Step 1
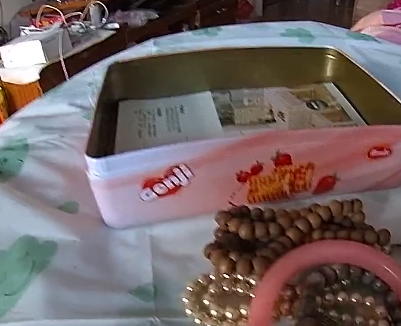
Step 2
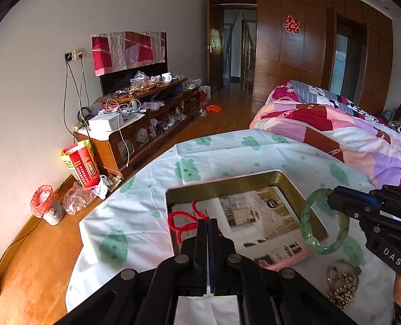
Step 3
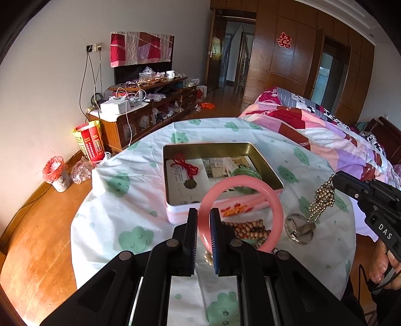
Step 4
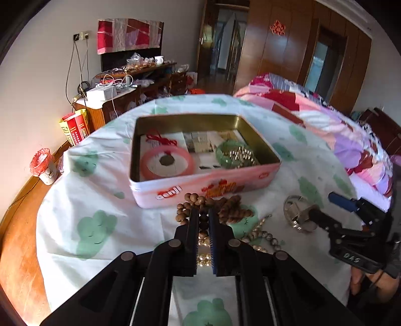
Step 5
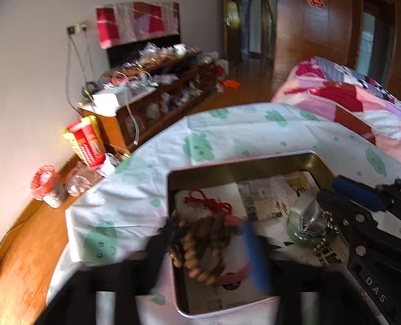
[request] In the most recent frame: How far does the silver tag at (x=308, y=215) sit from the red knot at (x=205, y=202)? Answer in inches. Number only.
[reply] 4.5
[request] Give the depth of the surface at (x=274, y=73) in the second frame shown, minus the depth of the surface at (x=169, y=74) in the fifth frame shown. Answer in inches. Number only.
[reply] 45.0
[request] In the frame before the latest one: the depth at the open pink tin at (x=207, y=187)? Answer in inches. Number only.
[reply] 6.8
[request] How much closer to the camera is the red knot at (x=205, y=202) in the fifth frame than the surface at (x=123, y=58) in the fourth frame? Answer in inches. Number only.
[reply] 33.3
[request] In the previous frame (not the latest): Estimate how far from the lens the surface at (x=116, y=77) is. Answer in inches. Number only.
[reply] 39.2
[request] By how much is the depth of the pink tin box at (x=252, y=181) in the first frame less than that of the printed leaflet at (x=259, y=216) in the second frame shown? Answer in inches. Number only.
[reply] 2.1
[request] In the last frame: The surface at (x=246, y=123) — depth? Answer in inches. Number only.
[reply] 13.0
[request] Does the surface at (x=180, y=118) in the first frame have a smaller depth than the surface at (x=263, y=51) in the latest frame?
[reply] yes
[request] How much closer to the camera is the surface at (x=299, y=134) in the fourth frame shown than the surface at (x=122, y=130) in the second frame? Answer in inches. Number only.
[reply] 27.9
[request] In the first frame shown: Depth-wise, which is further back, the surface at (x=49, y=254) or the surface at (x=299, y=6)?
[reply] surface at (x=299, y=6)
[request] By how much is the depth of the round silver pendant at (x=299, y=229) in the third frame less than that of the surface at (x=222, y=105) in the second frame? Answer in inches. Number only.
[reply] 94.6
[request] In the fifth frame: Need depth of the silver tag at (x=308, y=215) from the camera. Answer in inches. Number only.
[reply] 6.0
